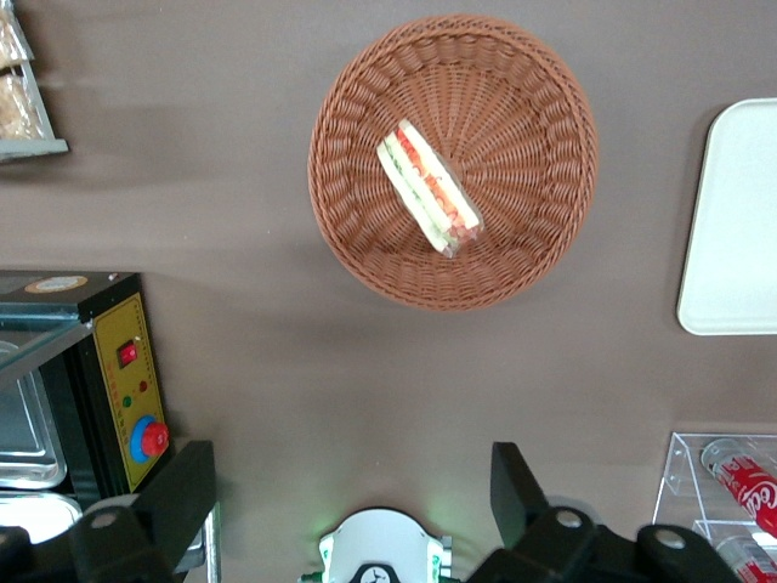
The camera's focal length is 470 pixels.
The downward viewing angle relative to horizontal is 71°.
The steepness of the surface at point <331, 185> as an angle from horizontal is 60°.
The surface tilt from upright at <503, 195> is 88°.
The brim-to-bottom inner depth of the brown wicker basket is 1.7 in.
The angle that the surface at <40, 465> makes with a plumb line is 81°.
